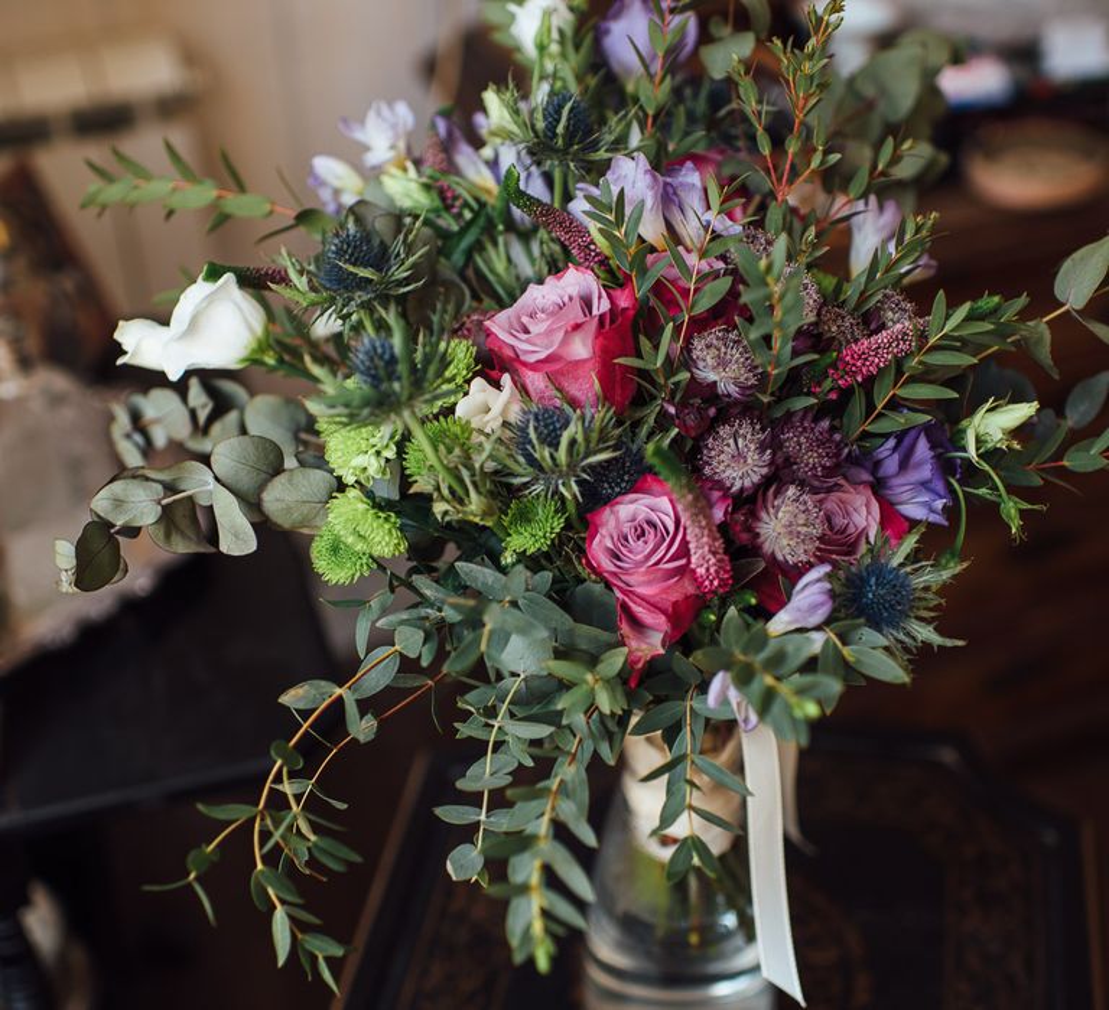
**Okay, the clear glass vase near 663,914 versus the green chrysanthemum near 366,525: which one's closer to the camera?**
green chrysanthemum

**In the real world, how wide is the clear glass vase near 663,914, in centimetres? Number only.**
7.5

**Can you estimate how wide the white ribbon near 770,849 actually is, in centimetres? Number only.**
2.1

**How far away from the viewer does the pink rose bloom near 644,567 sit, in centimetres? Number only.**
66.7

